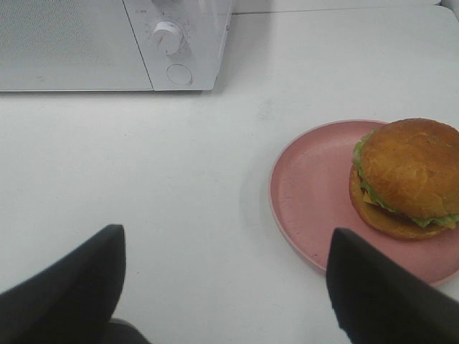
For a straight-on approach to the microwave at (107, 43), what lateral and vertical repositioning does the gripper need first? Give it in inches. Answer in JSON. Count right and up as positive. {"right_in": -6.0, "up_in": 1.8}
how much to nudge the hand left or right for the burger at (407, 178)
Give it in inches. Answer in JSON. Positive means right. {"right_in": 5.9}
lateral delta fingertips to the pink plate at (308, 193)
Give it in inches. Answer in JSON. Positive means right. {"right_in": 3.7}
Forward distance along the gripper's pointing direction, fingertips to the pink plate at (308, 193)? Give it in inches. Answer in JSON. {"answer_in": 10.4}
How much more must the gripper move forward for its fingers to be level with the burger at (407, 178)? Give it in inches. Answer in JSON. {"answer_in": 6.6}
The microwave at (107, 43) is how far from the camera? Give it in inches. Answer in JSON. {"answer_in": 18.8}
